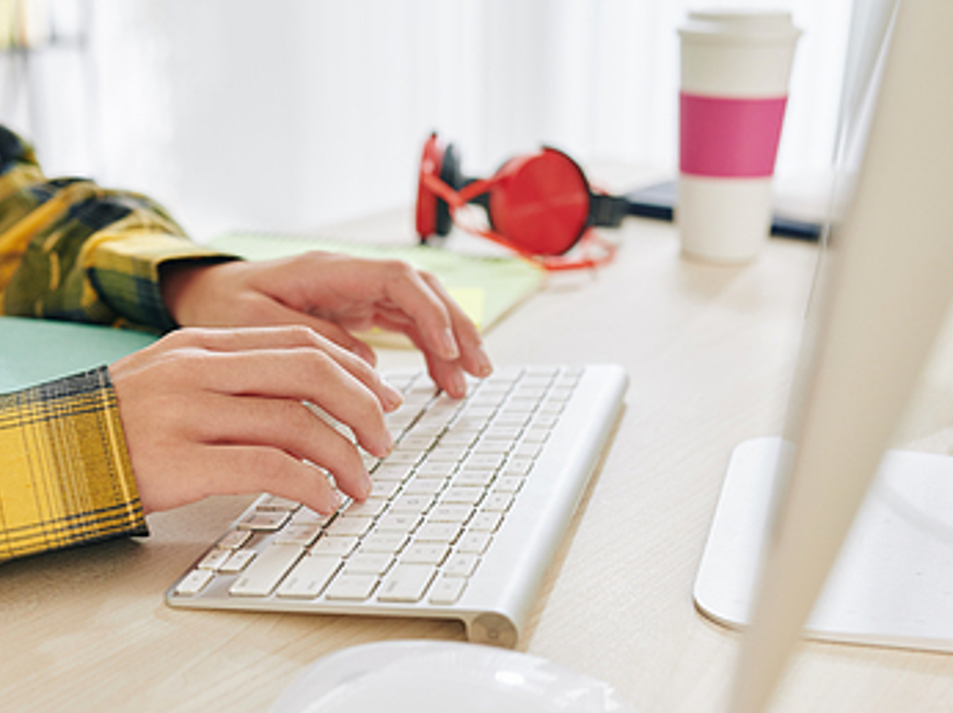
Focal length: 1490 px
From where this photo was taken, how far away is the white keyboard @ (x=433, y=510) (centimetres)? 54.1
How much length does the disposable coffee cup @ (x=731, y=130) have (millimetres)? 145
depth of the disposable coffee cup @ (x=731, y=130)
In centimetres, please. 86.8
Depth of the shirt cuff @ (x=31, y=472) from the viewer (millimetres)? 531
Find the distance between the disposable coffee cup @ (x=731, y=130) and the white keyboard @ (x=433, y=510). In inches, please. 16.9
